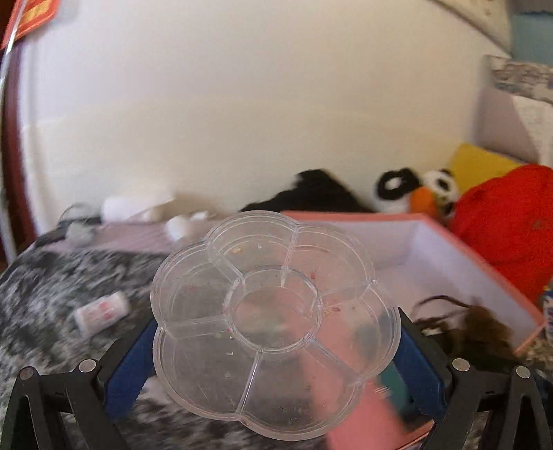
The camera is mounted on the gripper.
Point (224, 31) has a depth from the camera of 458 millimetres.
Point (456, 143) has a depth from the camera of 655 millimetres.
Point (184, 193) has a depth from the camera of 641 millimetres.
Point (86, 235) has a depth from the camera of 432 millimetres.
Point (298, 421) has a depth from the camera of 67 millimetres.
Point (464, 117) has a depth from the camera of 610 millimetres.
